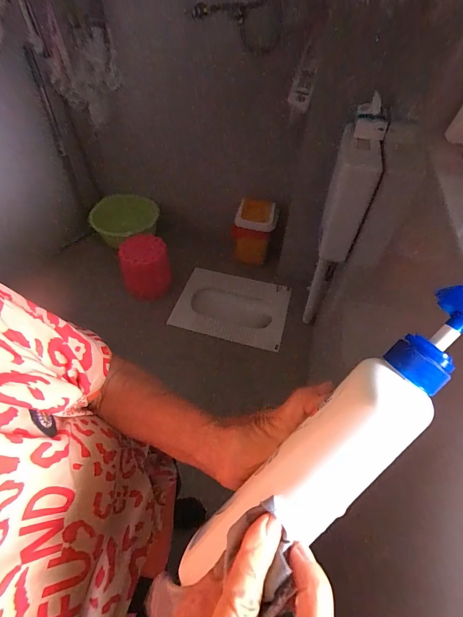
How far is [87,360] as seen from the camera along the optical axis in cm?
30.5

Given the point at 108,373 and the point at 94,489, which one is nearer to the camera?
the point at 94,489

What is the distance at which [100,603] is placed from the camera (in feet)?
0.936

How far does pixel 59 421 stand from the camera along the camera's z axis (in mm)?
277

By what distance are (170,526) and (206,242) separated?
161.5cm

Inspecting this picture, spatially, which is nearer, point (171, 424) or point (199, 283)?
point (171, 424)

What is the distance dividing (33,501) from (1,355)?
112 mm

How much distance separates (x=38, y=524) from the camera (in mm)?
233

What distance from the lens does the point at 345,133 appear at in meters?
1.017

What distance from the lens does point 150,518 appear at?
0.367m

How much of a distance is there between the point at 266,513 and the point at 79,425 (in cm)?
20.1

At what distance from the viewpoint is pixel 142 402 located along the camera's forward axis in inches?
12.07

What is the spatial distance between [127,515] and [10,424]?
7.38 inches

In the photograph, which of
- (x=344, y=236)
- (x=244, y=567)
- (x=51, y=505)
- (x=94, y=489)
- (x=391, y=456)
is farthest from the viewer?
(x=344, y=236)

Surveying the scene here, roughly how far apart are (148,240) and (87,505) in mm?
1507

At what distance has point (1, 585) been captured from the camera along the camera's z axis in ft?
0.635

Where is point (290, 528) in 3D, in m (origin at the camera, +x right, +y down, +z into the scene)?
(0.034, 0.126, 0.177)

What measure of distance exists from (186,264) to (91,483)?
1692 mm

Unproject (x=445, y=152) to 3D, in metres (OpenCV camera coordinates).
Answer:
(0.393, -0.287, 0.568)

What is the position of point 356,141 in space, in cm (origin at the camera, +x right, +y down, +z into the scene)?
(40.5, -54.2, 100.0)

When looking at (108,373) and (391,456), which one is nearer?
(391,456)

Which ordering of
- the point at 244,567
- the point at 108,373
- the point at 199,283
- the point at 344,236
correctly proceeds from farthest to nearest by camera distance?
the point at 199,283 → the point at 344,236 → the point at 108,373 → the point at 244,567

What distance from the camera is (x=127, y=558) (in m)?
0.326
